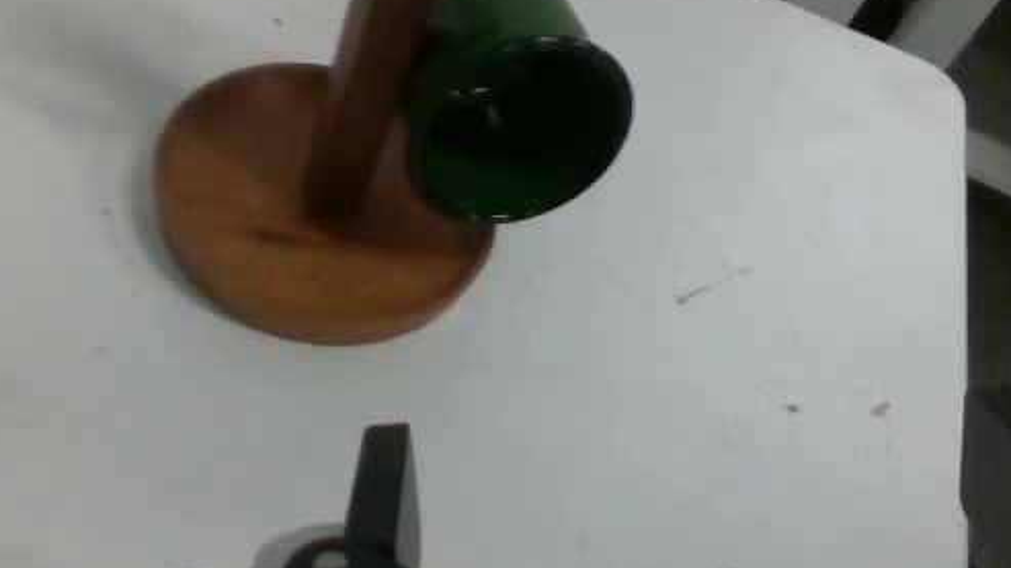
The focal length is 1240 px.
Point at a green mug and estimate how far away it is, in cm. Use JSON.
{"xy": [513, 103], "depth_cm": 53.6}
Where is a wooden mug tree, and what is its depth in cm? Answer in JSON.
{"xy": [296, 220], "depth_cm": 51.9}
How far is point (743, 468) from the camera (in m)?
0.53
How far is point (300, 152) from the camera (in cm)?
54.2
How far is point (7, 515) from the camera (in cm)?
41.9
